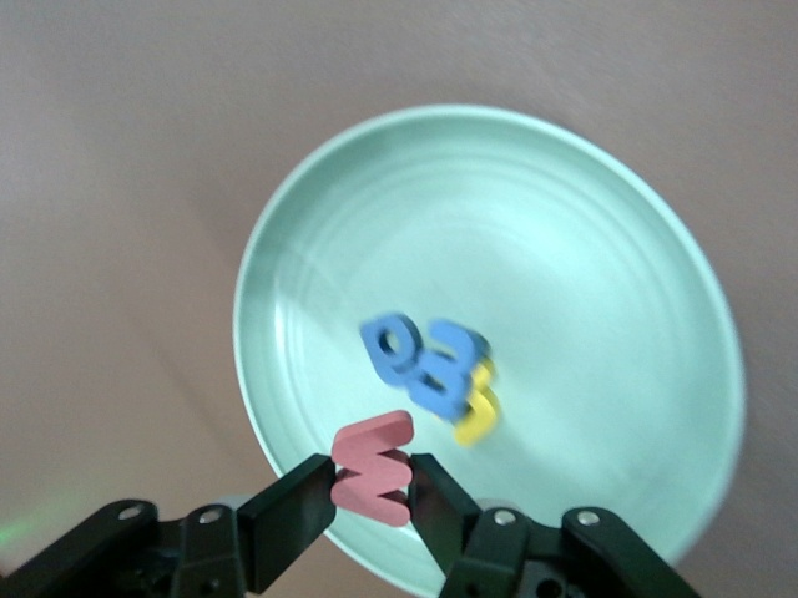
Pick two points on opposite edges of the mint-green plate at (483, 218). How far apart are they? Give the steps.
Actual size: about 19.0 cm
Opposite edges: (244, 259), (742, 369)
Size in the image = sqrt((742 - 244)^2 + (369 - 259)^2) = 510 px
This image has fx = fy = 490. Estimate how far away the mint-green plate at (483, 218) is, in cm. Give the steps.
Distance = focal length * actual size / size in the image = 490 * 19.0 / 510 = 18.3 cm
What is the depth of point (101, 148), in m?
0.28
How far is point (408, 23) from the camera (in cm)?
19.1
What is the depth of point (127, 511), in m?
0.10
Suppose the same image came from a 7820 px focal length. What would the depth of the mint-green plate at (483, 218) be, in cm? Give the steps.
Distance = focal length * actual size / size in the image = 7820 * 19.0 / 510 = 291.3 cm
